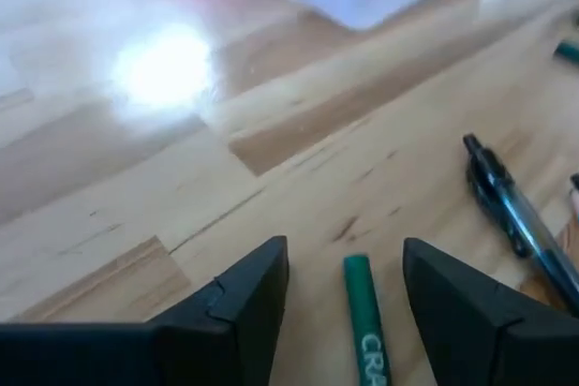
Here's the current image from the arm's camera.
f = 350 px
> Name the side of the black pen near (513, 214) where the green crayon near (362, 315) isn't, left or right.
Right.
> Which of the image's two halves, left or right, should you print if you want the black pen near (513, 214) out of the print?
Left.
> In a Cartesian frame with y pointing up over the image, would subtracting the y of the black pen near (513, 214) from the y of the green crayon near (362, 315) give a positive or negative number?
Negative.
